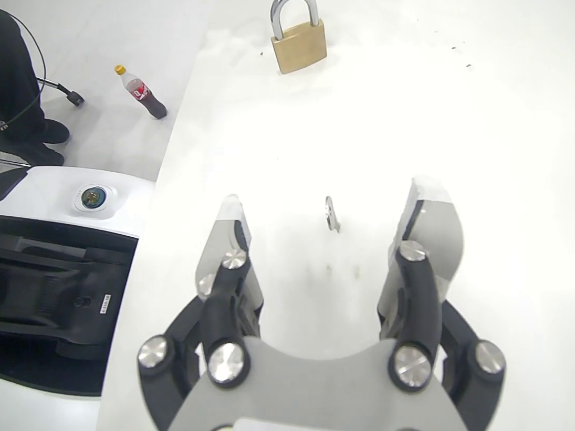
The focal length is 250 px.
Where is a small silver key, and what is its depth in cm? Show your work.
Location: (331, 216)
Edge pixels: (325, 199), (336, 231)
Apparent size = sqrt((336 - 325)**2 + (231 - 199)**2) = 34 px
Real size ~ 2.2 cm
Distance = focal length * real size / apparent size = 250 * 2.2 / 34 = 16.2 cm
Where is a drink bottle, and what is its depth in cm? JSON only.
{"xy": [142, 93], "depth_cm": 100.0}
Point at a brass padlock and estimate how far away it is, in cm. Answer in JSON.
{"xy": [299, 46], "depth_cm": 21.1}
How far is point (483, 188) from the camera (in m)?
0.170
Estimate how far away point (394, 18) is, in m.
0.240
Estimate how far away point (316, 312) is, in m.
0.150
